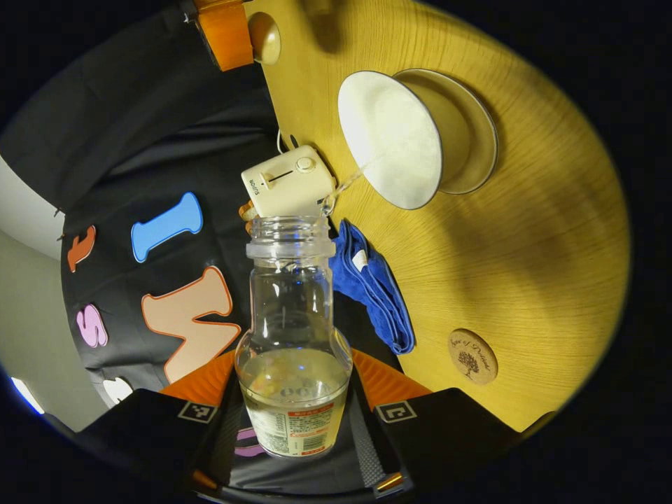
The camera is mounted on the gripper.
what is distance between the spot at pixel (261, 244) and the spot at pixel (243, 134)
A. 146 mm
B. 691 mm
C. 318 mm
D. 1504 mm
B
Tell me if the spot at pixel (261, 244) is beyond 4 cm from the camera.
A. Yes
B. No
A
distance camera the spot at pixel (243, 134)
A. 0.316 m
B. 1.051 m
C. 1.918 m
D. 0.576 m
D
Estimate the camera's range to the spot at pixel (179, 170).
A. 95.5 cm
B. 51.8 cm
B
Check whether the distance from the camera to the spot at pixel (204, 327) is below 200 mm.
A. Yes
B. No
B
